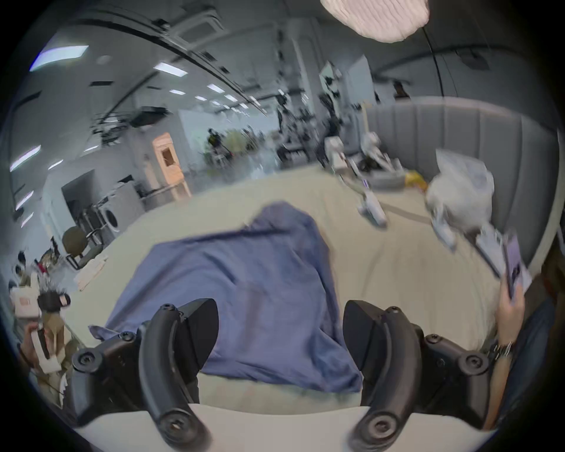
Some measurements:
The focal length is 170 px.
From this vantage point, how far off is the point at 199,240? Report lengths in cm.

roughly 52.6 cm

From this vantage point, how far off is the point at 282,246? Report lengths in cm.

roughly 41.8 cm

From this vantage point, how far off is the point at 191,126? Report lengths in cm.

roughly 548.9 cm

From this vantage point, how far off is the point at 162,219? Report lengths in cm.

roughly 88.4 cm

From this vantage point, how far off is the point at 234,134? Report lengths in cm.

roughly 618.4 cm

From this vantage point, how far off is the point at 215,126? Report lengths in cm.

roughly 592.7 cm

